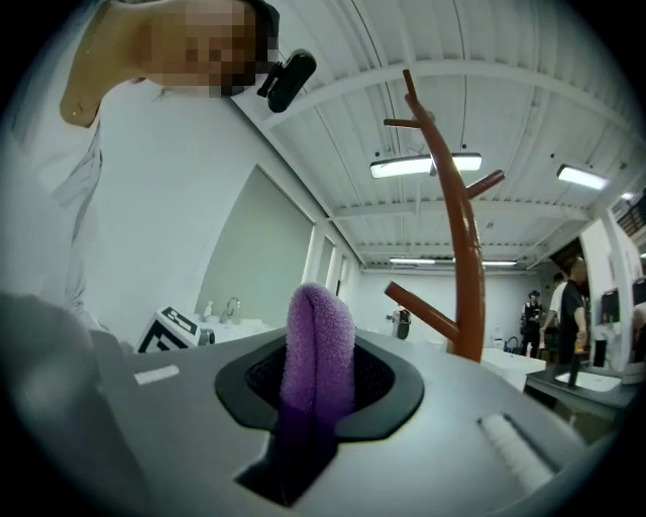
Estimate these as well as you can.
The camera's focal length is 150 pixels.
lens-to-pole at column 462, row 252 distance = 0.13m.
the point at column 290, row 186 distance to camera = 2.01m.
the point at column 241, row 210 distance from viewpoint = 1.47m.
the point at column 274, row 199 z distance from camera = 1.87m.
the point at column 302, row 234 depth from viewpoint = 2.42m.
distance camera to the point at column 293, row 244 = 2.21m.
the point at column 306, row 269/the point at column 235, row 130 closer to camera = The point at column 235, row 130.
